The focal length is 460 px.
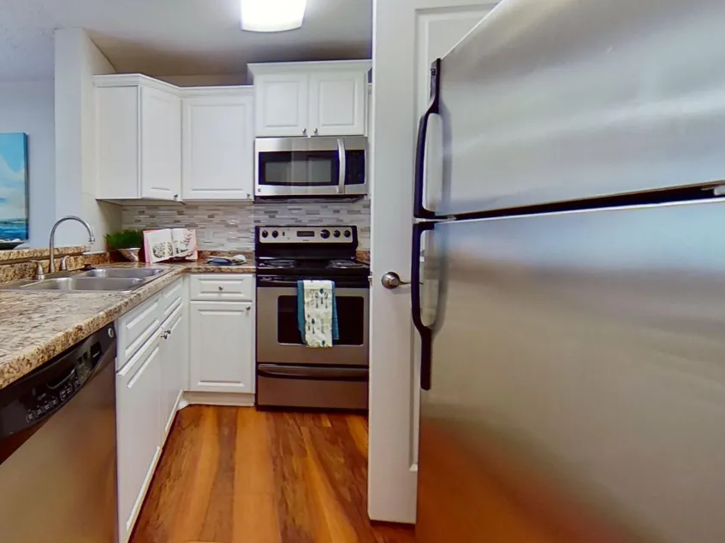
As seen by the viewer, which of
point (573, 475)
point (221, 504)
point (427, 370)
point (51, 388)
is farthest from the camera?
point (221, 504)

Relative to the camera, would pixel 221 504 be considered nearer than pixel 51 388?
No

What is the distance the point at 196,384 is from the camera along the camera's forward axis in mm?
2696

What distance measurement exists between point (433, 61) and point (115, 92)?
2.22m

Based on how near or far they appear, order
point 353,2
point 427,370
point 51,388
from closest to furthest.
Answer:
point 51,388, point 427,370, point 353,2

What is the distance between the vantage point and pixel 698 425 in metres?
0.70

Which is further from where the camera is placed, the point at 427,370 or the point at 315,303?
the point at 315,303

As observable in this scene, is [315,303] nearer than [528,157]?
No

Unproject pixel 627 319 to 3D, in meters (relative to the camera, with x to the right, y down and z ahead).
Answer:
(0.32, 0.06, 0.78)

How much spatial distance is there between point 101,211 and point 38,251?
1107 mm

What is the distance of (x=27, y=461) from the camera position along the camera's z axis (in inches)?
25.7

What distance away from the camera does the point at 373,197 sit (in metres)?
1.67

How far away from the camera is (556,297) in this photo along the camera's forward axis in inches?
36.4

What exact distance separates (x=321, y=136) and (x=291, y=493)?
215 centimetres

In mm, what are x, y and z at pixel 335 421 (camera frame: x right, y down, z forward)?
(-253, 840, 2751)

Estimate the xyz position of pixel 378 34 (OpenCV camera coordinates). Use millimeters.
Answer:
(1, -830, 1640)

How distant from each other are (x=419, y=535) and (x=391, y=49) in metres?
1.55

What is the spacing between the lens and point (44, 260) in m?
1.83

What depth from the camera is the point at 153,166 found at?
279cm

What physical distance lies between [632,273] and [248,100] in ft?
9.40

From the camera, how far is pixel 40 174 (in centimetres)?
330

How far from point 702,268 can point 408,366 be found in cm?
115

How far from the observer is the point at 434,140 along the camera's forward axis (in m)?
1.42
